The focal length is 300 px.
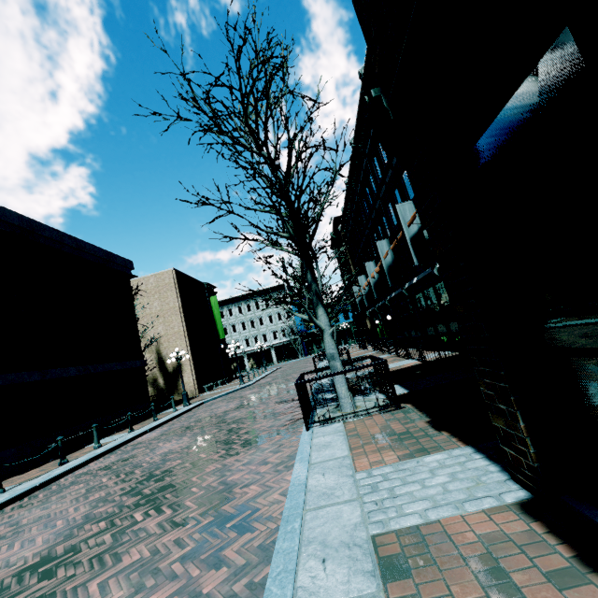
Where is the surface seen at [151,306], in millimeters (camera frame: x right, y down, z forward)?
(-13566, 732, 27562)

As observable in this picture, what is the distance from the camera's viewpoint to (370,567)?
228cm

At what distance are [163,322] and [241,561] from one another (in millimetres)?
26979

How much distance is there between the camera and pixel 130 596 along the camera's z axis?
113 inches

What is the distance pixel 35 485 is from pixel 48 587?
20.4 feet

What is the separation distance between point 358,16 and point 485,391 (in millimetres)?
4711

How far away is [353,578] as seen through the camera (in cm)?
221

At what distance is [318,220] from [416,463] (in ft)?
18.5

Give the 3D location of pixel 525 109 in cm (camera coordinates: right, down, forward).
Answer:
(152, -127, 200)

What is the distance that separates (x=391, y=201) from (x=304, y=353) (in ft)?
126

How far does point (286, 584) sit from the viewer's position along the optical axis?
7.58ft

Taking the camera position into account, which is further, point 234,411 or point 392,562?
point 234,411

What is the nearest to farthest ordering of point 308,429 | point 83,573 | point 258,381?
1. point 83,573
2. point 308,429
3. point 258,381

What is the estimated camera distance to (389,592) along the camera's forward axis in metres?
2.05

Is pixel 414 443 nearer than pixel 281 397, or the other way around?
pixel 414 443

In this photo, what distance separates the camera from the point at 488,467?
10.5 feet

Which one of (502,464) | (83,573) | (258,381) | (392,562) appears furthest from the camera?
(258,381)

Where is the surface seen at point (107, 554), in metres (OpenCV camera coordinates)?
(-2.39, 3.20, 3.74)

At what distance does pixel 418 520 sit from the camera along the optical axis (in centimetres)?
266

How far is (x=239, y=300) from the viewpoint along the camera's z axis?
177ft

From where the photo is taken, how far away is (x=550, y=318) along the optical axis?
2.28 metres

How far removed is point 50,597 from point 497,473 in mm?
4875

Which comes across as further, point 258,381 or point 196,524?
point 258,381
